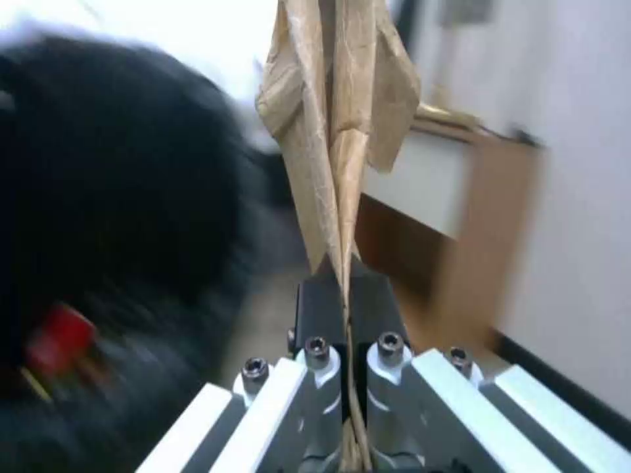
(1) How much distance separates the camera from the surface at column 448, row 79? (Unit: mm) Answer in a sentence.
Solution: In camera coordinates, the surface at column 448, row 79 has a depth of 1011mm.
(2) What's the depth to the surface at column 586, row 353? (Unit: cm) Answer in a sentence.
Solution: From where the picture was taken, the surface at column 586, row 353 is about 74.2cm away.
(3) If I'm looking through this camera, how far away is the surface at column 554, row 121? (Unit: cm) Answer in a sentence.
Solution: The surface at column 554, row 121 sits 78.4cm from the camera.
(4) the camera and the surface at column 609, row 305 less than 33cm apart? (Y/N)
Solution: N
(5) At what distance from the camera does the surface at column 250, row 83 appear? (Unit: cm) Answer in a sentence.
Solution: The surface at column 250, row 83 lies at roughly 76.0cm from the camera.
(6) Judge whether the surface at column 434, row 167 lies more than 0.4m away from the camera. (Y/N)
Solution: Y
